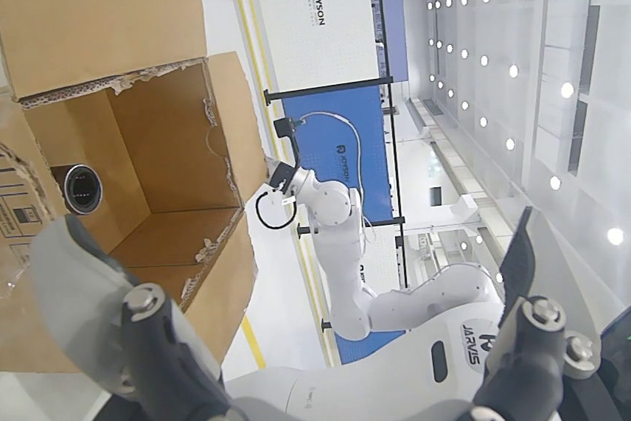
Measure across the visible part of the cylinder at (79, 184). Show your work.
Real size ≈ 5.0 cm
Opposite edges: (71, 165), (91, 212)
Size in pixels = √((91 - 71)² + (212 - 165)²) = 51 px
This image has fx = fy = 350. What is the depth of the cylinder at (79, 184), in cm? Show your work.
Depth = focal length · real size / size in pixels = 350 · 5.0 / 51 = 34.3 cm
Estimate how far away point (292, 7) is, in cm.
268.8
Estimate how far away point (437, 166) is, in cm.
831.5
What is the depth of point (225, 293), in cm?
45.7
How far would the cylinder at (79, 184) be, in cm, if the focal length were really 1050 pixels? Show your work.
Depth = focal length · real size / size in pixels = 1050 · 5.0 / 51 = 102.9 cm
